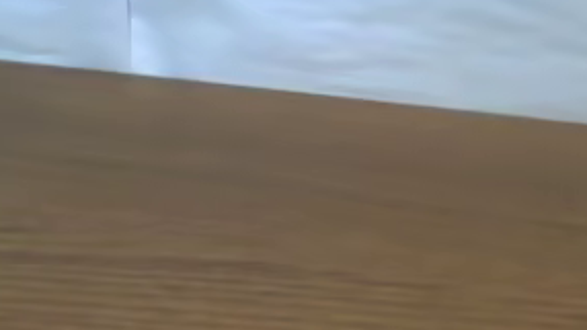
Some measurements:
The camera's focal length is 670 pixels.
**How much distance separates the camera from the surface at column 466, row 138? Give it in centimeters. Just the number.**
58.5

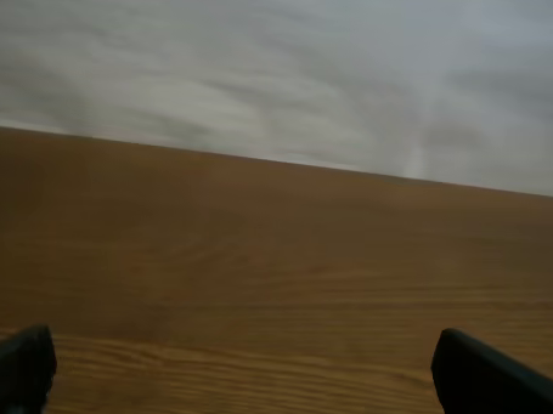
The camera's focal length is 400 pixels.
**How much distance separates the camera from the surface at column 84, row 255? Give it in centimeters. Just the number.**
37.2

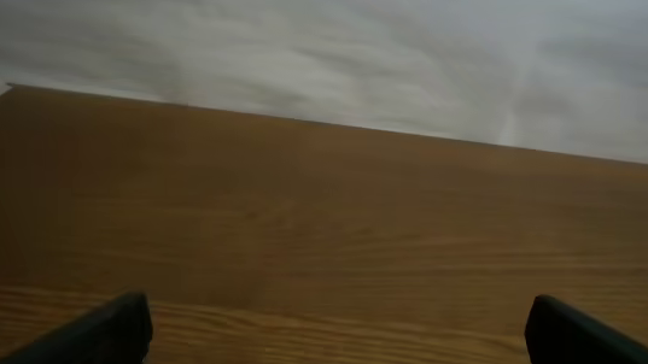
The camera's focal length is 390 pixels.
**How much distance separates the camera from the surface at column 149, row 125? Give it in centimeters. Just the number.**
56.7

